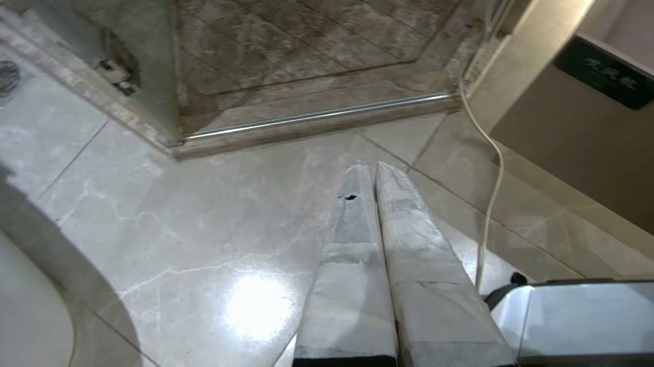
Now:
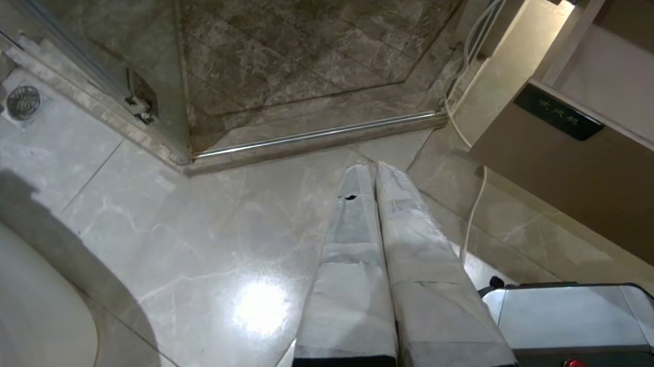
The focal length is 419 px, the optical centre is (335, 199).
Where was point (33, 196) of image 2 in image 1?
[9, 179]
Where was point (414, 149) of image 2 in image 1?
[425, 134]
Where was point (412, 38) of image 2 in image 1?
[425, 14]
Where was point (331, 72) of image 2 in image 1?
[336, 49]
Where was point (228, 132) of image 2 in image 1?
[222, 112]
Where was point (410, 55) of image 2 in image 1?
[423, 32]
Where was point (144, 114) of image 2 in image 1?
[124, 84]
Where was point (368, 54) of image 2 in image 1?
[377, 30]
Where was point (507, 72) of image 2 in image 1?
[528, 52]
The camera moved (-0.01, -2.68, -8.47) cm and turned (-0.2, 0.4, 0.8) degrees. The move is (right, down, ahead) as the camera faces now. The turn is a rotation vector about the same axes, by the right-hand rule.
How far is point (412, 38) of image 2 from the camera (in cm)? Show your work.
In image 1: (425, 14)
Lens distortion: small
Corrected for the turn = (425, 14) rotated by (0.2, -0.4, -0.8) degrees = (419, 11)
Shift in y = 11 - 38 = -27 px
Pixels from centre = 11 - 199 = -188 px
Depth = (focal length * move down - pixels from centre * move ahead) / shift = (419 * (-2.68) - (-188) * (-8.47)) / (-27) = (-1122.92 - 1592.36) / (-27) = -2715.28 / (-27) = 100.6 cm
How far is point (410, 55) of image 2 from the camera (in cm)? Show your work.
In image 1: (423, 32)
Lens distortion: small
Corrected for the turn = (423, 32) rotated by (0.2, -0.4, -0.8) degrees = (418, 29)
Shift in y = 29 - 55 = -26 px
Pixels from centre = 29 - 199 = -170 px
Depth = (focal length * move down - pixels from centre * move ahead) / shift = (419 * (-2.68) - (-170) * (-8.47)) / (-26) = (-1122.92 - 1439.9) / (-26) = -2562.82 / (-26) = 98.6 cm
